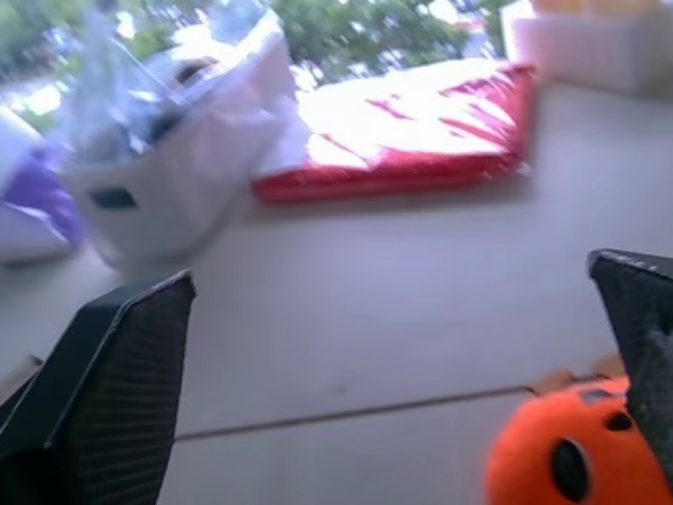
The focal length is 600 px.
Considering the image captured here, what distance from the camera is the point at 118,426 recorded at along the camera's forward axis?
2.82 inches

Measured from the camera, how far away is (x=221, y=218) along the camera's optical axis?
1.435ft

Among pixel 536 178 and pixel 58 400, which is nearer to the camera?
pixel 58 400

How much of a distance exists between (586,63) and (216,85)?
0.957 ft

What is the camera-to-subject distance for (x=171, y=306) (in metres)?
0.094

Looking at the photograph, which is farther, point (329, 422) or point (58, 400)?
point (329, 422)

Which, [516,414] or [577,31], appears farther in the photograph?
[577,31]

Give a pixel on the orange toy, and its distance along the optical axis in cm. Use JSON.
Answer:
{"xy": [591, 473], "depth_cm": 18.3}

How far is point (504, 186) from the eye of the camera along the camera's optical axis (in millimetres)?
378

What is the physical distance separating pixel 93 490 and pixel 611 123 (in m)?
0.416

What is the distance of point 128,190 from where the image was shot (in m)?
0.418

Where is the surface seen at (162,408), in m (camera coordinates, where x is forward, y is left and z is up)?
(0.085, 0.025, -0.022)

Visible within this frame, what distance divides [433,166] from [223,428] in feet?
0.722

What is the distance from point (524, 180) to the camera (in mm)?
377

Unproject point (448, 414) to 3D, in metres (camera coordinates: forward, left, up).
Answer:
(0.254, -0.047, -0.068)

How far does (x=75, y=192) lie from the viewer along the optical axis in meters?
0.419

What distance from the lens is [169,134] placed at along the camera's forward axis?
43.0cm

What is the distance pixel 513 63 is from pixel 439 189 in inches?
6.80
